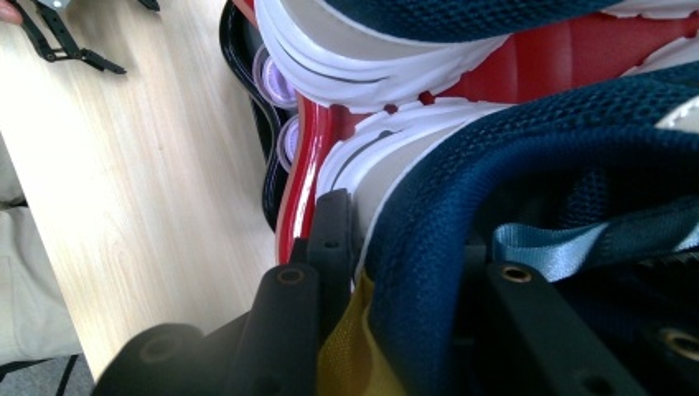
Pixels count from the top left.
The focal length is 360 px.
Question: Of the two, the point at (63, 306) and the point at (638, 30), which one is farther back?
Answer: the point at (63, 306)

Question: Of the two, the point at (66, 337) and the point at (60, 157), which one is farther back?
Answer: the point at (66, 337)

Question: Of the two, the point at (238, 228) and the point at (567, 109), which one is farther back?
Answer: the point at (238, 228)

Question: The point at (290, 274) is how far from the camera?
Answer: 7.7 cm

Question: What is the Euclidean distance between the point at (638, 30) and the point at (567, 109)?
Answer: 6.3 cm

